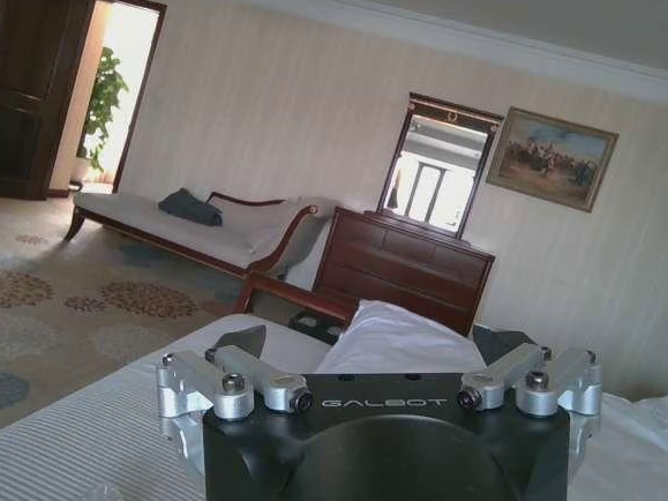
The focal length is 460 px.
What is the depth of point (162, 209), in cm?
363.2
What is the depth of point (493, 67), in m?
3.488
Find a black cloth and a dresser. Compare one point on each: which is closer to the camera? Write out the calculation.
Black cloth: pixel (180, 203), depth ≈ 362.1 cm
Dresser: pixel (381, 259), depth ≈ 324.3 cm
Depths: 324.3 < 362.1
Answer: dresser
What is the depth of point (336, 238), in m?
3.300
